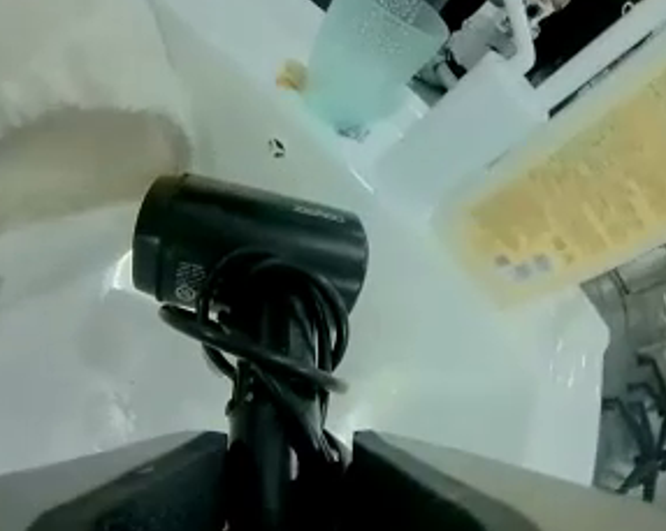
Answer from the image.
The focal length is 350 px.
In this photo, does point (x=295, y=63) lie less than 120 millimeters from the point the shot was taken from? True or false?
false
How much distance separates the camera from point (x=281, y=3)? No need to be exact.
277 millimeters or so.
camera distance: point (x=307, y=177) less than point (x=346, y=93)? True or false?
false
So how far away from us is point (x=527, y=406) in this picture? No need to be exact.
Roughly 243 millimeters.
I want to know how far point (x=453, y=239) is from the camera. No need to be exact.
That's 246 millimeters.
What's the depth to point (x=384, y=323)? No need to be exact.
I'd say 306 millimeters.
